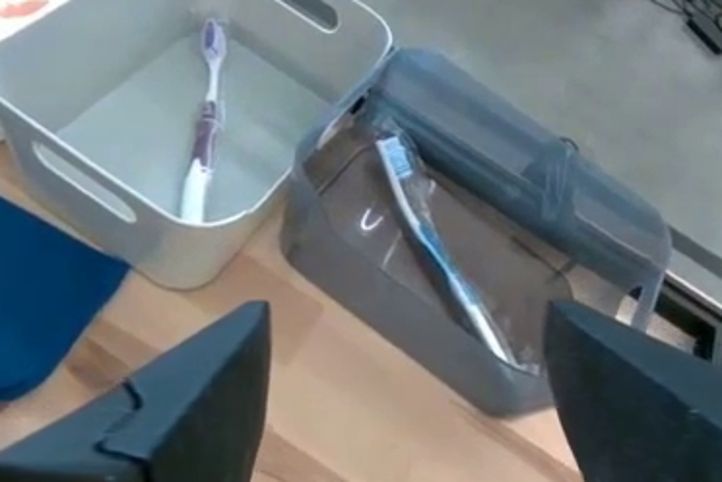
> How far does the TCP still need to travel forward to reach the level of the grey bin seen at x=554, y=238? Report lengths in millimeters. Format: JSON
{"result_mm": 299}
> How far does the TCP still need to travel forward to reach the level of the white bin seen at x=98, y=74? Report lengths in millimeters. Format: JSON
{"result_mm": 277}
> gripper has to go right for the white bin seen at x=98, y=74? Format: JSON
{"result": false}
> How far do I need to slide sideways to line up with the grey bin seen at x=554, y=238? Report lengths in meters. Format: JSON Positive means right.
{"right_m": 0.116}
